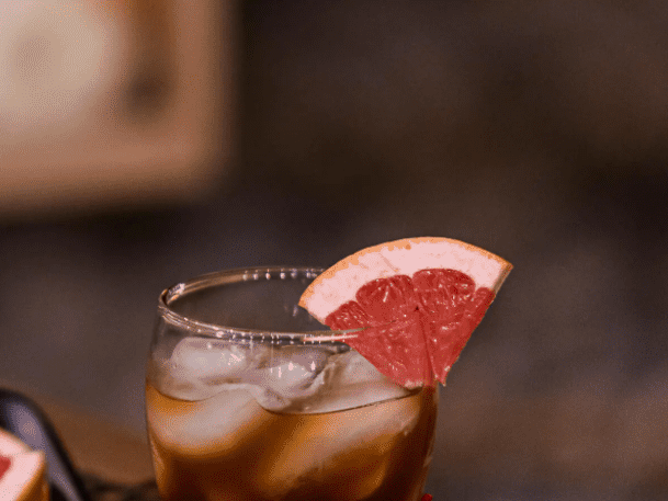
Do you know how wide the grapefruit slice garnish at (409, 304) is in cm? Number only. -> 5.3
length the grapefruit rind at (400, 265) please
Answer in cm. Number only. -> 6.0
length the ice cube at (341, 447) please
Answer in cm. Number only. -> 4.8
